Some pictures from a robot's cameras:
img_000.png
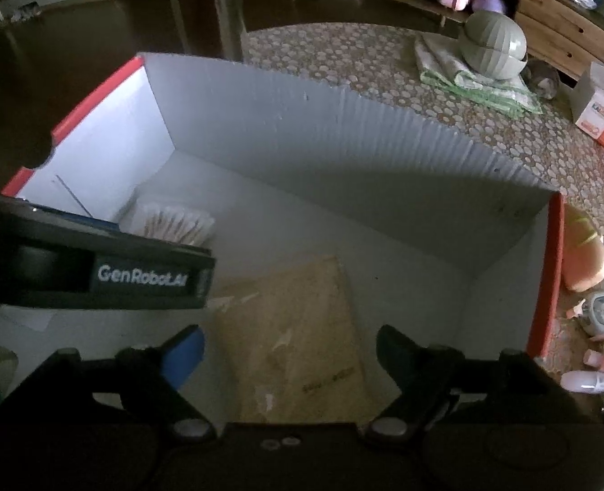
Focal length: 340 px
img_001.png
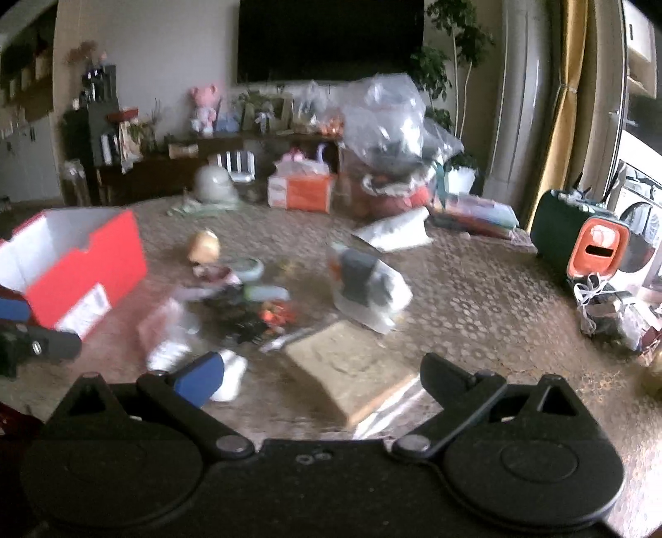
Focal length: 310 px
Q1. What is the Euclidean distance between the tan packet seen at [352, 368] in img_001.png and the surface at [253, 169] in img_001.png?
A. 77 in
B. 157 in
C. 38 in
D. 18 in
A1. A. 77 in

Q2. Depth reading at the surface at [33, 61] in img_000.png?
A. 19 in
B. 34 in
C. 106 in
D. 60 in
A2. D. 60 in

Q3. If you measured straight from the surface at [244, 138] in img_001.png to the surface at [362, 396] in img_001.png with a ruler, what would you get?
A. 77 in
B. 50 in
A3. A. 77 in

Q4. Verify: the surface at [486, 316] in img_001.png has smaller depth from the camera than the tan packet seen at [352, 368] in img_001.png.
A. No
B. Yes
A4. A. No

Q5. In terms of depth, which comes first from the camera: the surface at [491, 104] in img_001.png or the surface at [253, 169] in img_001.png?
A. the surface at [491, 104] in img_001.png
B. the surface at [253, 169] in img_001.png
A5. A. the surface at [491, 104] in img_001.png

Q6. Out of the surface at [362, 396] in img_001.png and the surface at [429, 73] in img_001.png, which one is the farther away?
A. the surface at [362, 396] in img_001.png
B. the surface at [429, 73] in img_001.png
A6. B. the surface at [429, 73] in img_001.png

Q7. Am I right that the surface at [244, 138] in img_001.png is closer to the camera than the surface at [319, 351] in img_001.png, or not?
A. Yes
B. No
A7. B. No

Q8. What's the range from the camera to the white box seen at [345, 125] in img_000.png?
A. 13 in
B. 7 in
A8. B. 7 in

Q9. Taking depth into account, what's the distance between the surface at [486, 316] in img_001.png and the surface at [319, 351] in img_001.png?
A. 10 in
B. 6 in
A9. A. 10 in

